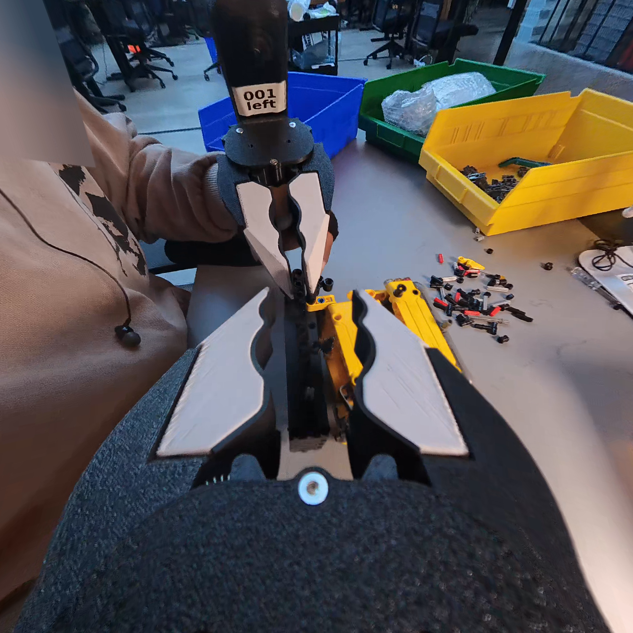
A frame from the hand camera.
<question>I'd like the distance from the camera to the yellow brick assembly located at (342,335). Report lengths in centimetres. Reply in plain English.</question>
<answer>Measured from the camera, the yellow brick assembly located at (342,335) is 18.3 cm away.</answer>
<question>the depth at point (157,402)? Report lengths in centimetres. Reply in plain English.</question>
<answer>The distance between the lens and point (157,402) is 7.3 cm.</answer>
<question>Which is farther away in this picture, point (524,398) or point (419,150)? Reply in plain English.</question>
<answer>Between point (524,398) and point (419,150), the object deeper in the scene is point (419,150).</answer>
<question>How far off is point (208,43) from whoever took this picture? Report lengths in centimetres. Reply in plain English.</question>
<answer>The range from the camera to point (208,43) is 331.1 cm.</answer>
<question>Give the 3D distance separating the yellow brick assembly located at (342,335) and point (250,288). Report lengths in centimetres. Reply in plain English.</question>
<answer>The direct distance between the yellow brick assembly located at (342,335) and point (250,288) works out to 20.3 cm.</answer>
